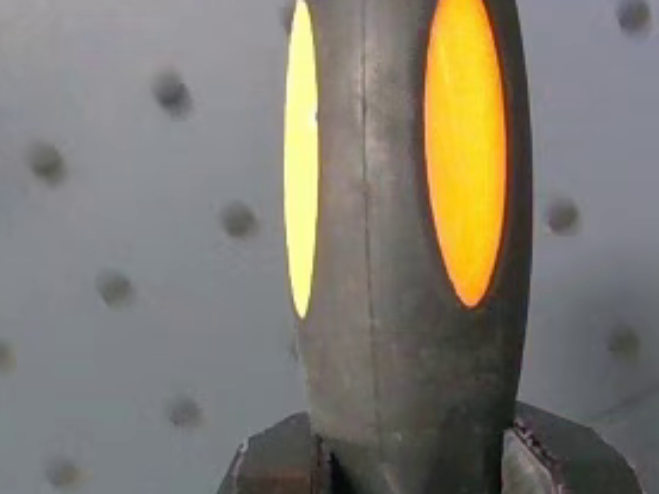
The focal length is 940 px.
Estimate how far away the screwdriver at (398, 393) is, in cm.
8.7
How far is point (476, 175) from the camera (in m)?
0.08
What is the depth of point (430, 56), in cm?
8.2
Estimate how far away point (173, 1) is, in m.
0.17
